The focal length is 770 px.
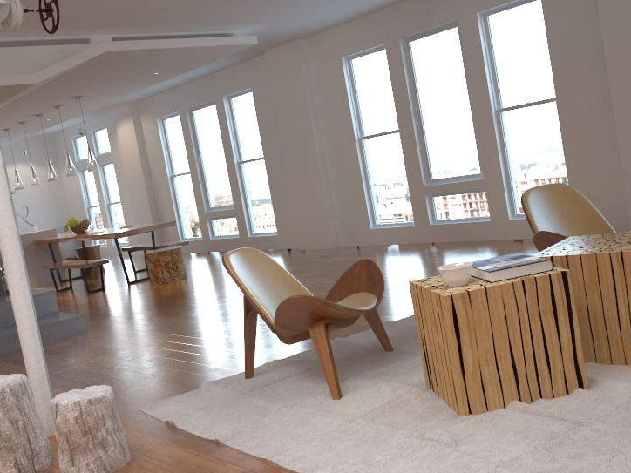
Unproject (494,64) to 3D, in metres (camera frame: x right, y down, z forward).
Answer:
(1.82, -1.75, 7.88)

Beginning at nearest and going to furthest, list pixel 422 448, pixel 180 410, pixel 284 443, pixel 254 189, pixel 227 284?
1. pixel 422 448
2. pixel 284 443
3. pixel 180 410
4. pixel 227 284
5. pixel 254 189

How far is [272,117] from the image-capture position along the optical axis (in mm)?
10637

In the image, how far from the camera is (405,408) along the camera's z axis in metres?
3.42

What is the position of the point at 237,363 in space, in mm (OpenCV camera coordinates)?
(-482, 784, 4775)

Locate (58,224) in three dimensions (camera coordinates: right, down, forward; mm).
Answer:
(-5512, -263, 16492)

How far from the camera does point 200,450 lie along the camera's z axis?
335cm

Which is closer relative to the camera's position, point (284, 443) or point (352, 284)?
point (284, 443)

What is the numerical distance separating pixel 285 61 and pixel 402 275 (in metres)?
4.18

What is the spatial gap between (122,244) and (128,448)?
39.1 ft

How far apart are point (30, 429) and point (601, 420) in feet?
7.87

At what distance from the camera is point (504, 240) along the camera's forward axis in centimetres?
802

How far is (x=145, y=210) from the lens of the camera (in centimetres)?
1368

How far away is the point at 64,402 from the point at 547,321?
6.69 ft

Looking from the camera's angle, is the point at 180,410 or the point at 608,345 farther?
the point at 180,410

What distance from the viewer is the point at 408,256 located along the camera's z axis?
8104 millimetres

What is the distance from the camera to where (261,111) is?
10.8 metres

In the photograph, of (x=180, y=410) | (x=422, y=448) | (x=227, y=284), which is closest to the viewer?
(x=422, y=448)

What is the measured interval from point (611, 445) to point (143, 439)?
6.78 feet

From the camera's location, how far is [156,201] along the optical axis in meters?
13.6

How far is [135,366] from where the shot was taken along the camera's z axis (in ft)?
17.0

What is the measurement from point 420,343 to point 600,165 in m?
4.26

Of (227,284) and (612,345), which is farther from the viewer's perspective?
(227,284)
